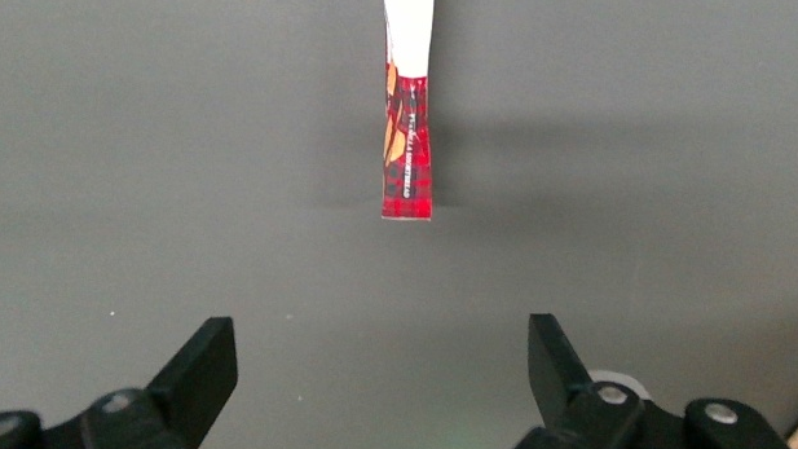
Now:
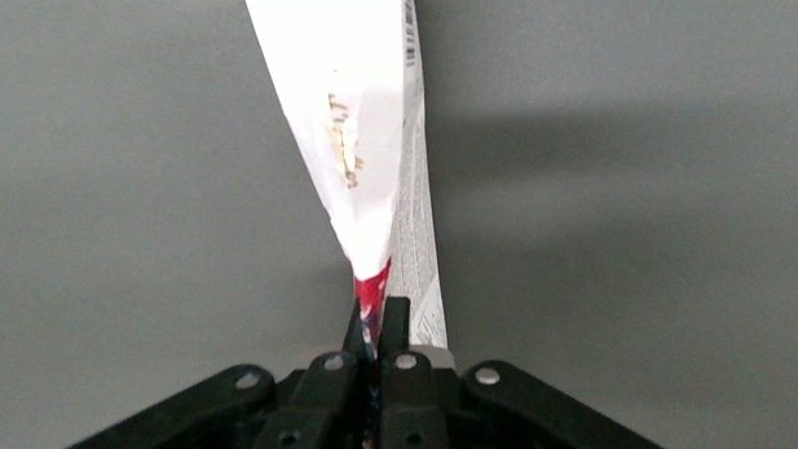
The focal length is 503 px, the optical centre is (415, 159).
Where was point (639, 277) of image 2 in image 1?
[534, 131]
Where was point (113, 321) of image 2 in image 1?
[261, 131]
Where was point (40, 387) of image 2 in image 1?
[216, 165]
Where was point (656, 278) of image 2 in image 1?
[542, 132]
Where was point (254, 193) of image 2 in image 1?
[346, 68]
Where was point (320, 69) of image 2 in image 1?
[411, 5]
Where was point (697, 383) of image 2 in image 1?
[558, 190]
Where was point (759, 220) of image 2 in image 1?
[594, 106]
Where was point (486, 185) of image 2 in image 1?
[463, 76]
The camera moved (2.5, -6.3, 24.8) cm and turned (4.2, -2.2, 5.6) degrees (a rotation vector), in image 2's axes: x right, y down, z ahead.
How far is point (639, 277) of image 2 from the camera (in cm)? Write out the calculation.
Match in image 1: (534, 131)
Lens distortion: small
Corrected for the turn = (534, 131) rotated by (-4.2, 2.2, -5.6) degrees = (553, 155)
Disparity in y = 155 - 277 = -122 px
Pixels from centre = 155 - 159 = -4 px
Depth = (focal length × move down - pixels from centre × move ahead) / disparity = (503 × (-6.3) - (-4) × 24.8) / (-122) = (-3168.9 - (-99.2)) / (-122) = -3069.7 / (-122) = 25.2 cm
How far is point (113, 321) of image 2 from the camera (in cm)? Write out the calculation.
Match in image 1: (261, 131)
Lens distortion: small
Corrected for the turn = (261, 131) rotated by (-4.2, 2.2, -5.6) degrees = (282, 182)
Disparity in x = 282 - 113 = 169 px
Pixels from centre = 282 - 415 = -133 px
Depth = (focal length × move right - pixels from centre × move ahead) / disparity = (503 × 2.5 - (-133) × 24.8) / 169 = (1257.5 - (-3298.4)) / 169 = 4555.9 / 169 = 27.0 cm
